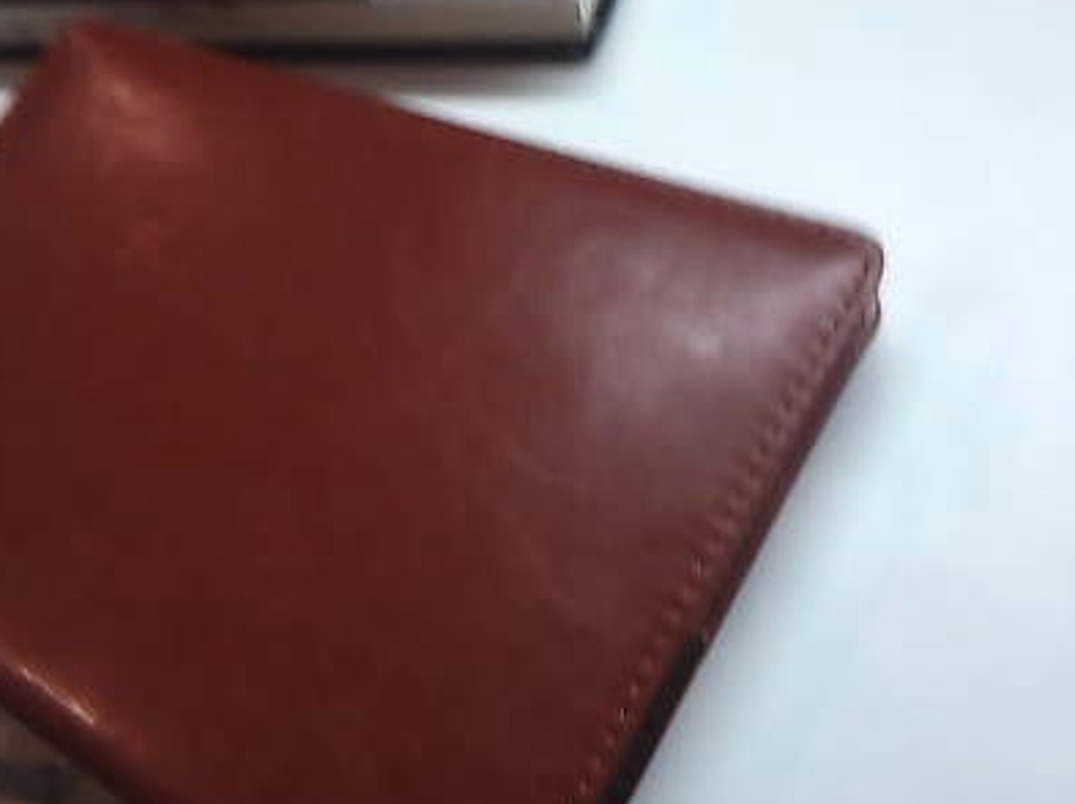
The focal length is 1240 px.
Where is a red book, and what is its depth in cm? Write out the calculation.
Location: (324, 548)
Edges: (88, 769), (558, 154)
Size in pixels = √((558 − 88)² + (769 − 154)²) = 774 px
True size ≈ 14.5 cm
Depth = focal length × true size / size in pixels = 1240 × 14.5 / 774 = 23.2 cm
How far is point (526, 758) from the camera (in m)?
0.192
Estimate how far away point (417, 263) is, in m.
0.245
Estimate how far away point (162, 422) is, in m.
0.251
